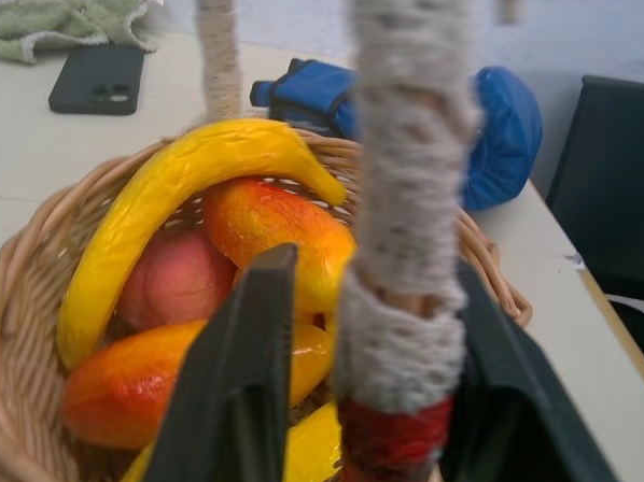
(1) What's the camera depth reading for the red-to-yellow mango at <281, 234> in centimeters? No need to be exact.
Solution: 18 cm.
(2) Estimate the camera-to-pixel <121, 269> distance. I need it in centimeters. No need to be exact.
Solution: 17 cm.
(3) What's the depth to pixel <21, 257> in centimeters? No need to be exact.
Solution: 16 cm.
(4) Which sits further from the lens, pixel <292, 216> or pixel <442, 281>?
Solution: Pixel <292, 216>.
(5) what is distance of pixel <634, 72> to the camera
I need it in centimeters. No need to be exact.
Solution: 72 cm.
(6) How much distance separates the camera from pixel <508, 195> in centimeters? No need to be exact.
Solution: 34 cm.
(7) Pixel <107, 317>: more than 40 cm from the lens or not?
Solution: No.
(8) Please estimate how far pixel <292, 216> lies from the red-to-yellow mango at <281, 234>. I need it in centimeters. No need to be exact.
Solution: 1 cm.
